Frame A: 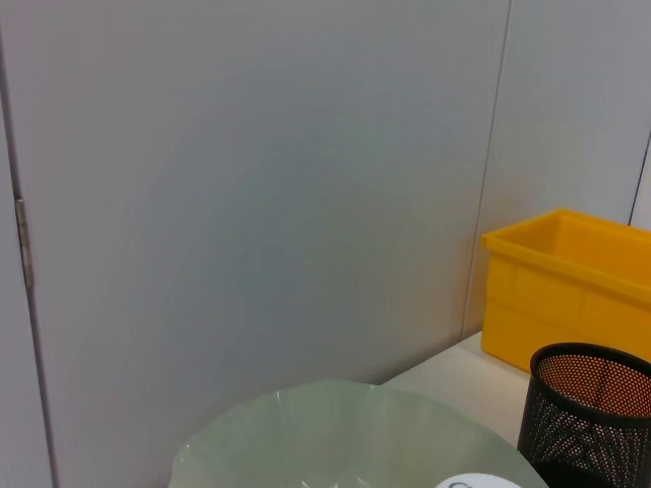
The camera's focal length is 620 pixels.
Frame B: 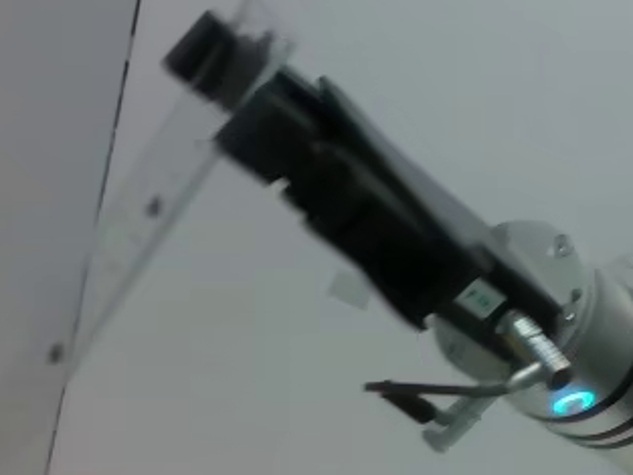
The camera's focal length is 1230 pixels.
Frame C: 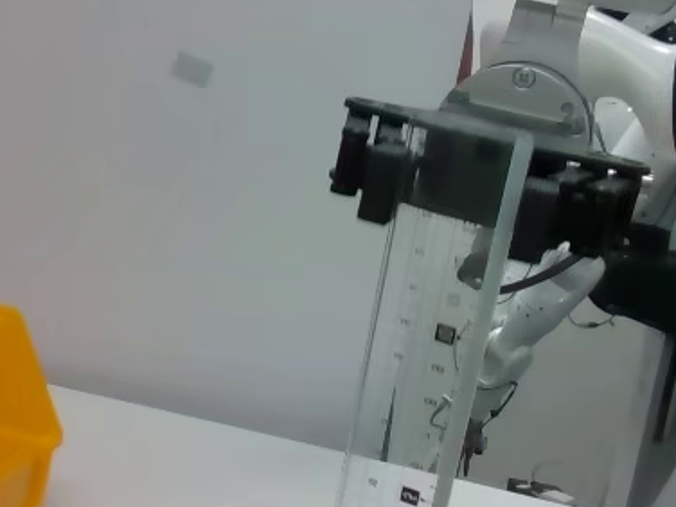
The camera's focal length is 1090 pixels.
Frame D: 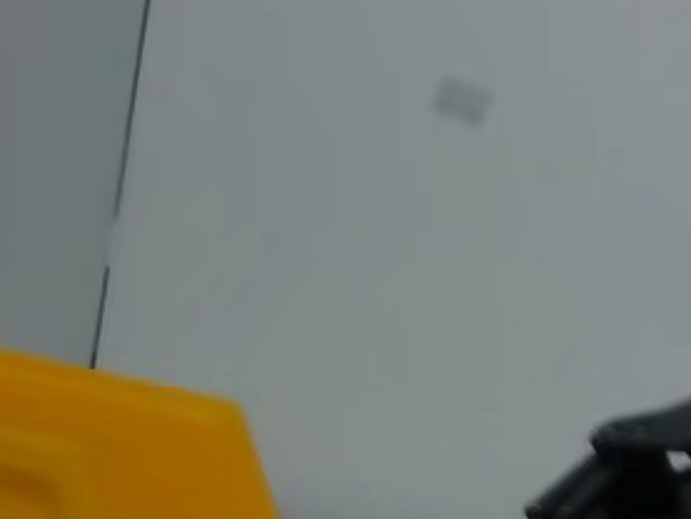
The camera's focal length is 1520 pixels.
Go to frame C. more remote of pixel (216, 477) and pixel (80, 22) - Pixel (80, 22)
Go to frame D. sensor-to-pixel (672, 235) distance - 862 mm
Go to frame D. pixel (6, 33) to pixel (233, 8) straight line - 179 mm
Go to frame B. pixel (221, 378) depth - 889 mm
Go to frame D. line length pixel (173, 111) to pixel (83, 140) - 68 mm
